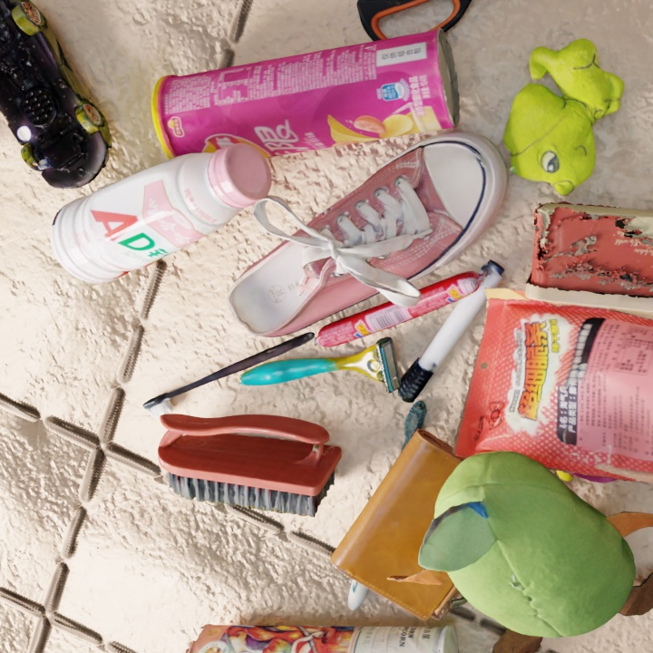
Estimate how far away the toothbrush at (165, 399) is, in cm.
66.2
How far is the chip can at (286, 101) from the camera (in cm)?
60.2
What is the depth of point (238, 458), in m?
0.633
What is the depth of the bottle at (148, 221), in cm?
60.1
